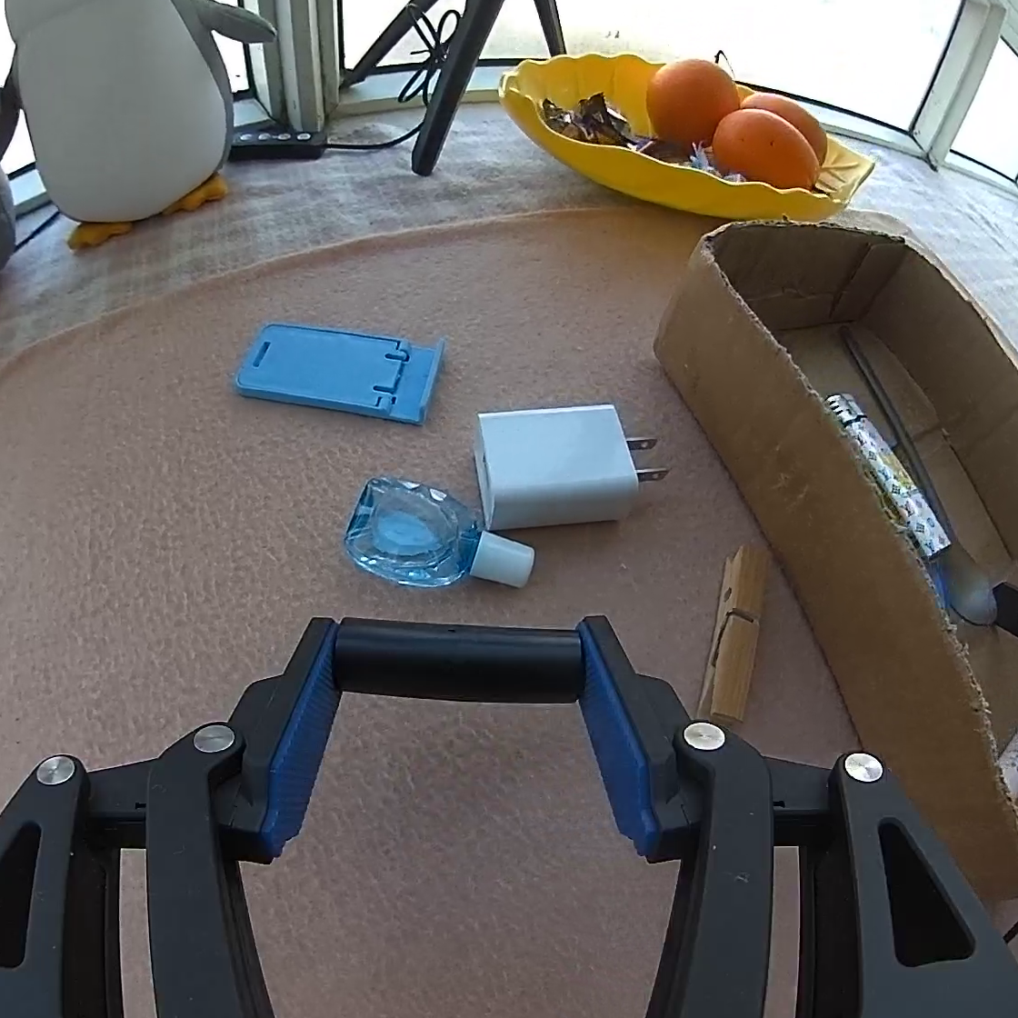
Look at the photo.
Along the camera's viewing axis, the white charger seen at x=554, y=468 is 16.5 cm out.
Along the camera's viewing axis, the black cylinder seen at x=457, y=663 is 10.8 cm out.
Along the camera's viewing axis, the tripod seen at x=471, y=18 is 23.4 cm out.
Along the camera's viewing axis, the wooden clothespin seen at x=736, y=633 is 15.1 cm out.
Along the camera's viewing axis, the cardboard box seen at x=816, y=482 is 14.0 cm out.
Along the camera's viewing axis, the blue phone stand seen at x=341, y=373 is 20.2 cm out.
